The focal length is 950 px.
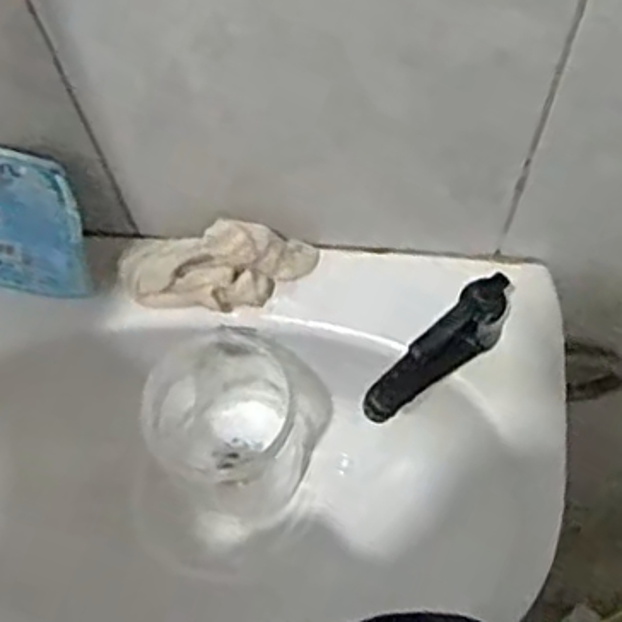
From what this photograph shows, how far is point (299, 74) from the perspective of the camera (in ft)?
1.58

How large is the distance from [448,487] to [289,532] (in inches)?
4.81

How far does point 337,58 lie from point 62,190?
20.7 centimetres

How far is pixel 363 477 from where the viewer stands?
711mm

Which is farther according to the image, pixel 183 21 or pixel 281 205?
pixel 281 205

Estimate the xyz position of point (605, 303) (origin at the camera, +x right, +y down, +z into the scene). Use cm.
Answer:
(22.9, -0.6, 73.0)

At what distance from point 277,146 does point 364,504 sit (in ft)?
0.96

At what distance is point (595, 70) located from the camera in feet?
1.48

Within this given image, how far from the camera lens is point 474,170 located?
1.795 feet

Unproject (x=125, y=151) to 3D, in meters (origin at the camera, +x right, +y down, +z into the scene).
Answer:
(-0.106, -0.091, 0.553)

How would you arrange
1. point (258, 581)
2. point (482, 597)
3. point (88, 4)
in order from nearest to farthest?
point (88, 4) < point (482, 597) < point (258, 581)

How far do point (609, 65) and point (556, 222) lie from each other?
16.3cm

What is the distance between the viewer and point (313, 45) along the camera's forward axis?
46.0 cm

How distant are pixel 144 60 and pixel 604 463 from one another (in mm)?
910

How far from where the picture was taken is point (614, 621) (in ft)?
3.94

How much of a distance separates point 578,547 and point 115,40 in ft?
3.26

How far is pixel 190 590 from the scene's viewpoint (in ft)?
2.26

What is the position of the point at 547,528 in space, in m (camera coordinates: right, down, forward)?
(0.148, 0.136, 0.588)

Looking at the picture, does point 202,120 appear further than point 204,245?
No

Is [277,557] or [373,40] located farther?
[277,557]

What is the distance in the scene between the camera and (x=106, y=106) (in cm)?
51.0

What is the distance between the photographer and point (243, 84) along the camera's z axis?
492 mm

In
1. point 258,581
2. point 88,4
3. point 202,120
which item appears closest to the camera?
point 88,4
